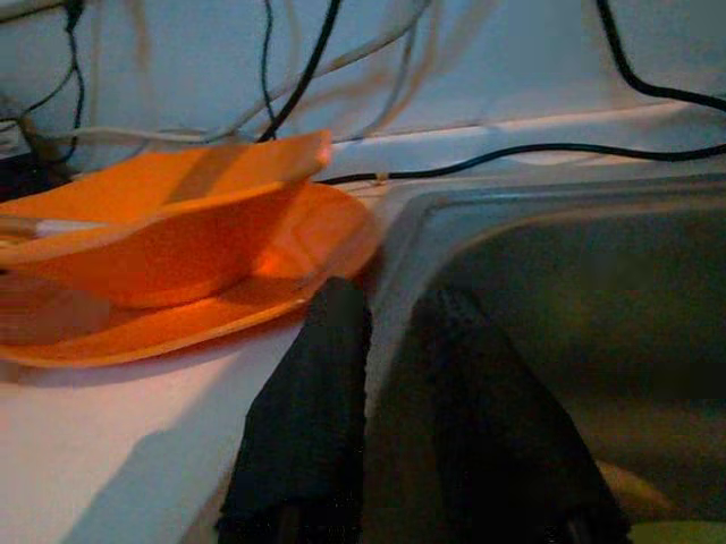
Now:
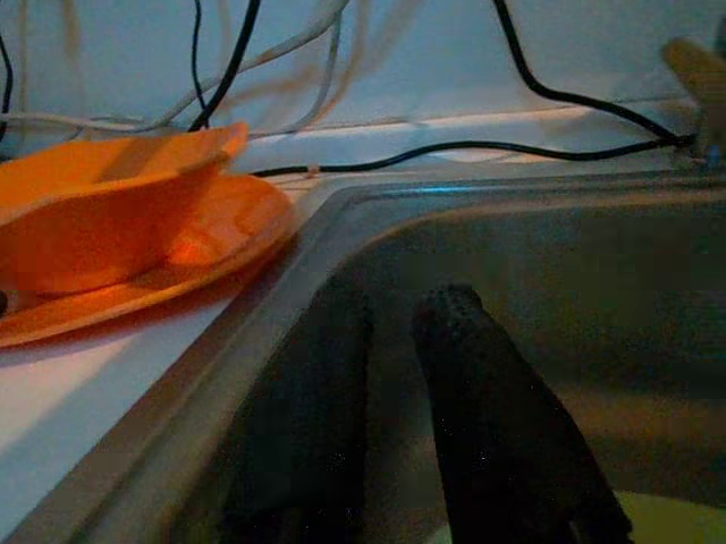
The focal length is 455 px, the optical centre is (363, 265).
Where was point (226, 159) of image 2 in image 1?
[319, 169]
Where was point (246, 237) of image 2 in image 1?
[331, 248]
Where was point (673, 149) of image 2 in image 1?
out of view
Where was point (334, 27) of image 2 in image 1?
[410, 31]
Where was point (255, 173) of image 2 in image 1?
[324, 182]
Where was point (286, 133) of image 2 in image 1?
[353, 139]
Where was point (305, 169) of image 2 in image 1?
[374, 176]
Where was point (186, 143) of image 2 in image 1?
[267, 153]
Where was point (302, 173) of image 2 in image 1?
[370, 181]
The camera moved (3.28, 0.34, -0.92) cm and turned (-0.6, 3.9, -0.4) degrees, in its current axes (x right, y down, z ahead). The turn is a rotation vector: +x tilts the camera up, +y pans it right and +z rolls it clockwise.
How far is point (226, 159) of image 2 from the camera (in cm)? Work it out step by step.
Match in image 1: (319, 169)
Lens distortion: small
With the camera's turn undone = (319, 169) rotated by (0.6, -3.9, 0.4) degrees = (288, 163)
Disparity in x = 288 - 226 = 62 px
Pixels from centre = 288 - 363 = -75 px
Depth = (focal length * move right - pixels from centre * move ahead) / disparity = (455 * 3.28 - (-75) * (-0.92)) / 62 = (1492.4 - 69) / 62 = 1423.4 / 62 = 23.0 cm
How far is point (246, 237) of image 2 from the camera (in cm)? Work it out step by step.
Match in image 1: (331, 248)
Lens distortion: small
With the camera's turn undone = (331, 248) rotated by (0.6, -3.9, 0.4) degrees = (300, 243)
Disparity in x = 300 - 246 = 54 px
Pixels from centre = 300 - 363 = -63 px
Depth = (focal length * move right - pixels from centre * move ahead) / disparity = (455 * 3.28 - (-63) * (-0.92)) / 54 = (1492.4 - 57.96) / 54 = 1434.44 / 54 = 26.6 cm
